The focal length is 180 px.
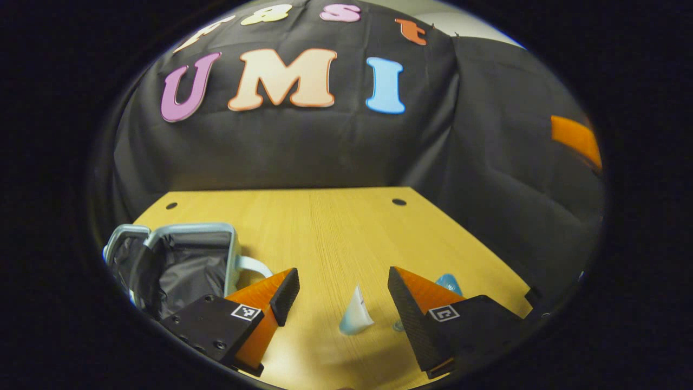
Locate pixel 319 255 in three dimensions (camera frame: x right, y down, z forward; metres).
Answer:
(-0.052, 0.126, 0.322)

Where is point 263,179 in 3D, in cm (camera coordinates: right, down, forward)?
(-28.9, -7.7, 55.6)

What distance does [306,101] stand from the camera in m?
0.460

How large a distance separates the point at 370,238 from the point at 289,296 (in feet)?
0.966

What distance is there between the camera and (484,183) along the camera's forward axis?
25.04 inches

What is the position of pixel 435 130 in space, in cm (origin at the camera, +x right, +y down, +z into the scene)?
(39.6, -34.3, 64.3)

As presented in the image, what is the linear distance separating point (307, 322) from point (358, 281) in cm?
12.1

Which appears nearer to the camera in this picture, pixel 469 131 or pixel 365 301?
pixel 365 301

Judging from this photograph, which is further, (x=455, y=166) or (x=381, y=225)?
(x=455, y=166)

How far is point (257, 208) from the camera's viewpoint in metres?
0.460

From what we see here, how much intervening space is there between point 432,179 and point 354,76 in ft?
1.997

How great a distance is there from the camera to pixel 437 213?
0.520 m

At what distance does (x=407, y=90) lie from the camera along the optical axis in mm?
531

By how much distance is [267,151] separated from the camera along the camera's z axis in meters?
0.510

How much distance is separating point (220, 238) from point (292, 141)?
399 millimetres

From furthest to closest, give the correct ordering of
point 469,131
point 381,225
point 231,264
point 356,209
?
1. point 469,131
2. point 356,209
3. point 381,225
4. point 231,264

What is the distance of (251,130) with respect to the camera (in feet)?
1.495

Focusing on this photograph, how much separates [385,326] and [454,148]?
2.665 feet

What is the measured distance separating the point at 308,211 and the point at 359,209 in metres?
0.148

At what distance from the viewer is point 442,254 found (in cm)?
33.6

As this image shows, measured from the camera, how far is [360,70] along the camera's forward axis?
1.466 ft

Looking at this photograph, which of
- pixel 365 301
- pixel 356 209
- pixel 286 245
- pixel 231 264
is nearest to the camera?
pixel 231 264
